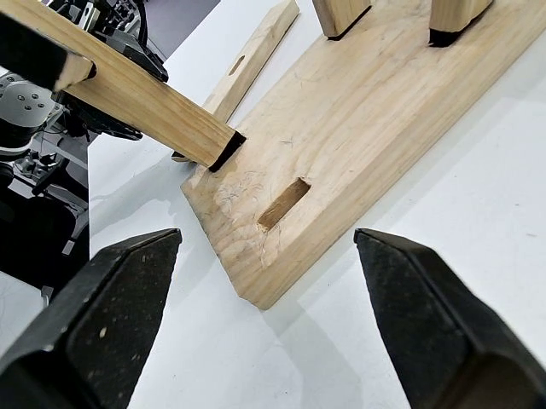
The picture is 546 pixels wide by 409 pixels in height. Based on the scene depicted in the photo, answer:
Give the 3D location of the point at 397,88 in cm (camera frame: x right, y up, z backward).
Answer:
(7.0, 7.3, -14.2)

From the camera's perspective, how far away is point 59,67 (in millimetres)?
123

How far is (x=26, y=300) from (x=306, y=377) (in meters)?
0.251

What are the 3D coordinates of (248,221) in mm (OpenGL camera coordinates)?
(-13, -1, -158)

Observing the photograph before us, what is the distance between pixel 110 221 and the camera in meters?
0.340

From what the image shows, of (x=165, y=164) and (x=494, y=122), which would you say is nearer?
(x=494, y=122)

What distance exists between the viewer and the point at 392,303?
7.5 centimetres

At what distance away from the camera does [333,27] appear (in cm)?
19.4

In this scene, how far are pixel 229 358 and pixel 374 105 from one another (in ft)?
0.541

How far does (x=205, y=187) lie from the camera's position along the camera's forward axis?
0.206 meters

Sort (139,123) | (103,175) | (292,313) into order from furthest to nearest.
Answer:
(103,175) > (139,123) > (292,313)

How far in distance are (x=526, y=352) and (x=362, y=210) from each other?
0.330 ft

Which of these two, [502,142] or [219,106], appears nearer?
[502,142]

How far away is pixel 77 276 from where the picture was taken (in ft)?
0.204

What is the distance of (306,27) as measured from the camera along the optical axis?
0.293 m

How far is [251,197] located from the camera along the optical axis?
16.8 cm

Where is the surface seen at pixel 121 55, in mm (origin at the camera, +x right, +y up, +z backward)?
(-90, 101, -158)

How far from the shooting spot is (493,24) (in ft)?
0.420

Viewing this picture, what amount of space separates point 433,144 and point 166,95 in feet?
0.546

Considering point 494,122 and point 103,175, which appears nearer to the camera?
point 494,122

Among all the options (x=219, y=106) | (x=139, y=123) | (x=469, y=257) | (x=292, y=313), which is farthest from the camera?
(x=219, y=106)

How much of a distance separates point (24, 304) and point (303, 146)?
0.268 metres

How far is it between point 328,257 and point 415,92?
0.097 m
